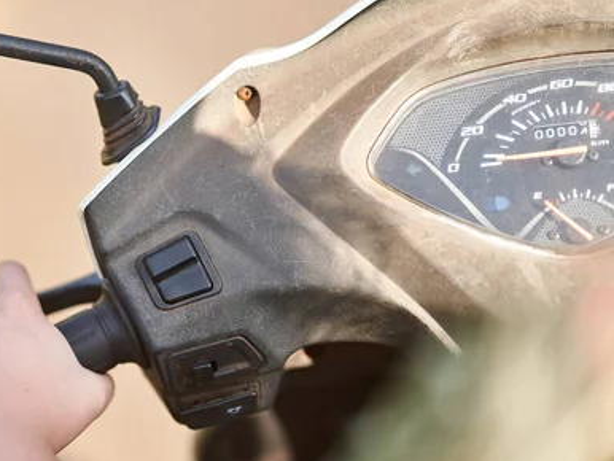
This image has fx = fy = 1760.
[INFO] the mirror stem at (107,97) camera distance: 76.9 centimeters
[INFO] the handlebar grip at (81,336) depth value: 76.3 centimeters
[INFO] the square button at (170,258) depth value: 75.7 centimeters
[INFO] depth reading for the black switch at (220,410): 79.4 centimeters
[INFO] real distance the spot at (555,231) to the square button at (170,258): 16.5 centimeters
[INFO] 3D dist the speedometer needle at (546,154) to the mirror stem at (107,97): 19.2 centimeters
